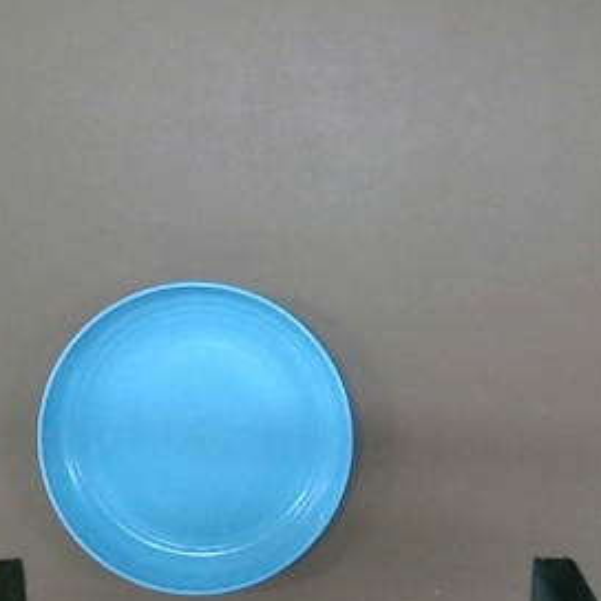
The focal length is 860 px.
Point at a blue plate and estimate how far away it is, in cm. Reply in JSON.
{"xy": [193, 414], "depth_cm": 55.6}
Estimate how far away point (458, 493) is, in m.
0.562
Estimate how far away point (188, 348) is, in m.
0.556
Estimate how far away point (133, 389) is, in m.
0.556
